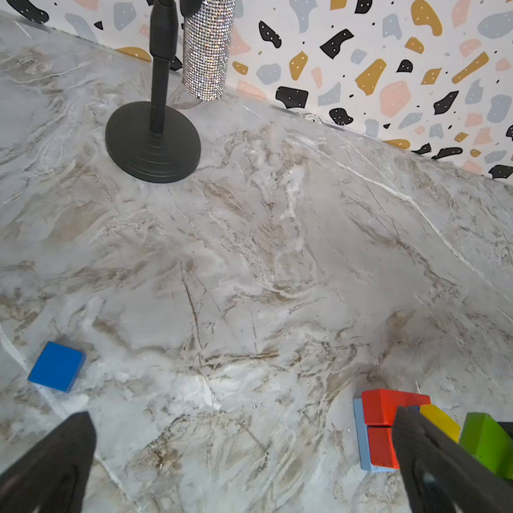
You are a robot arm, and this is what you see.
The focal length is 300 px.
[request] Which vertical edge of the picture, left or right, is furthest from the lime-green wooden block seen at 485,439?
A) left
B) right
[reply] A
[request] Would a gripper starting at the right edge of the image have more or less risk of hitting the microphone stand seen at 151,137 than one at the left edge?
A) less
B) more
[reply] A
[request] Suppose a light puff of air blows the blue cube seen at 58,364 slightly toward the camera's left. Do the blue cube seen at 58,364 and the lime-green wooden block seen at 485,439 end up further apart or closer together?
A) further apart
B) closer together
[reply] A
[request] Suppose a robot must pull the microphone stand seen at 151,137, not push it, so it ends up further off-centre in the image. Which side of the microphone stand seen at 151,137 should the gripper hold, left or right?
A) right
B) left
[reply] B
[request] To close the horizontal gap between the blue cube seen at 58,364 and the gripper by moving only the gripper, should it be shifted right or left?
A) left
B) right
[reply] A
